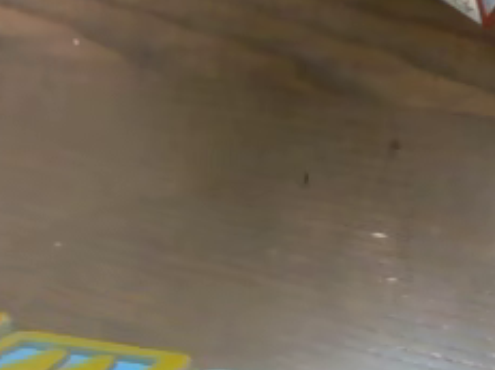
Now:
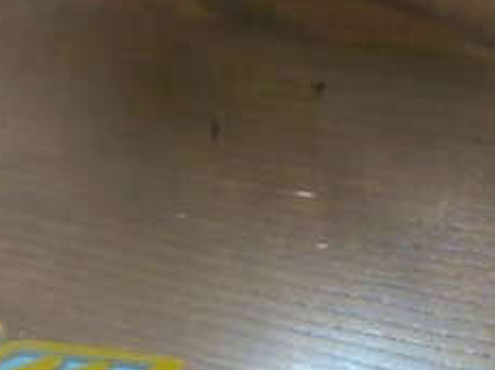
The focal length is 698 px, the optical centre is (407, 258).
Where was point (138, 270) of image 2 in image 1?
[235, 296]
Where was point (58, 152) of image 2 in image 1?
[174, 197]
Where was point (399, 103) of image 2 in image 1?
[462, 161]
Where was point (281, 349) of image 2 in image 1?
[351, 367]
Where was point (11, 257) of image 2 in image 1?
[129, 283]
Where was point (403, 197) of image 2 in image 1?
[464, 240]
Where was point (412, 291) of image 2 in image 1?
[469, 320]
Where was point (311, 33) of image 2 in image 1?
[390, 102]
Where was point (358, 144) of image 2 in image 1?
[427, 194]
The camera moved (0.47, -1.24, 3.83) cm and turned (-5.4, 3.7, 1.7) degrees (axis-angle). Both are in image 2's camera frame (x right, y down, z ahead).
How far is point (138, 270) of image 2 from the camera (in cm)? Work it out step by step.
Same point in image 1: (235, 296)
Lens distortion: small
With the camera's turn undone = (235, 296) rotated by (5.4, -3.7, -1.7) degrees = (187, 236)
Parallax in x = 187 - 138 = 49 px
Pixels from centre = 187 - 407 = -220 px
Depth = (focal length * move right - pixels from centre * move ahead) / parallax = (698 * 0.47 - (-220) * 3.83) / 49 = (328.06 - (-842.6)) / 49 = 1170.66 / 49 = 23.9 cm
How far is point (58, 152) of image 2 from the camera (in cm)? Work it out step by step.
Same point in image 1: (174, 197)
Lens distortion: small
With the camera's turn undone = (174, 197) rotated by (5.4, -3.7, -1.7) degrees = (117, 136)
Parallax in x = 117 - 58 = 59 px
Pixels from centre = 117 - 407 = -290 px
Depth = (focal length * move right - pixels from centre * move ahead) / parallax = (698 * 0.47 - (-290) * 3.83) / 59 = (328.06 - (-1110.7)) / 59 = 1438.76 / 59 = 24.4 cm
